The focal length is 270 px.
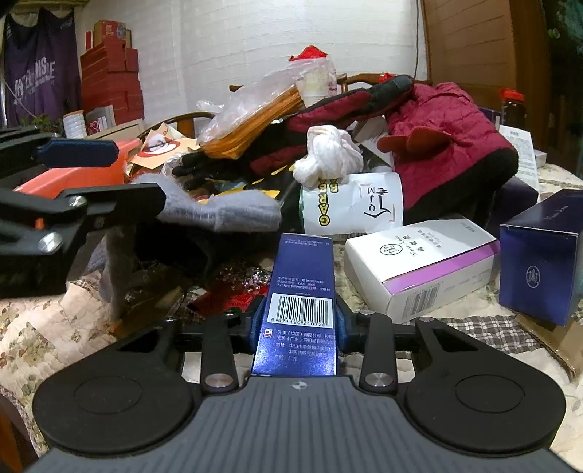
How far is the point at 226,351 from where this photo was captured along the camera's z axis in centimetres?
7.2

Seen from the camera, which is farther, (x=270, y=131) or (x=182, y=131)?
(x=182, y=131)

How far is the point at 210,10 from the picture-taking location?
3.729 feet

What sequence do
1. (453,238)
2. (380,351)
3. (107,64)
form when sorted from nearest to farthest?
(380,351) < (453,238) < (107,64)

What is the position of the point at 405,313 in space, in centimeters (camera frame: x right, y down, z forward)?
(6.8, 4.9, 16.2)

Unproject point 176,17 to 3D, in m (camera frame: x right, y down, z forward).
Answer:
(-0.768, -1.387, 1.167)

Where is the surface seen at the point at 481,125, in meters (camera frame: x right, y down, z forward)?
(0.145, -0.089, 0.169)

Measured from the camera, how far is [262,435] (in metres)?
0.042

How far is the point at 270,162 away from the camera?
12.09 inches

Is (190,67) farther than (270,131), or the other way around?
(190,67)

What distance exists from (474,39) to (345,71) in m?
0.748

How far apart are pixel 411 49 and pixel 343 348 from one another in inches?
65.91

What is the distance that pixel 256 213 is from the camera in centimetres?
16.7

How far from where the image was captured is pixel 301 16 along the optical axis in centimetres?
112.7

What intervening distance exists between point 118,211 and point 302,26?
1.564m

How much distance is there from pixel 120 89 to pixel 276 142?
5.328ft

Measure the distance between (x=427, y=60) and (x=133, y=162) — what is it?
5.222 ft

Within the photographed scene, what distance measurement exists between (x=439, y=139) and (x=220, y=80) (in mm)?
1564

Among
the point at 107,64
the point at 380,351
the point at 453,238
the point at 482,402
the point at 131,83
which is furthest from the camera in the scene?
the point at 131,83

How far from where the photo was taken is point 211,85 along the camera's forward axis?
1.397m

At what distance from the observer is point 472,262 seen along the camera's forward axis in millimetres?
165

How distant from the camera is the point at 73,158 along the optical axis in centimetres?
12.4
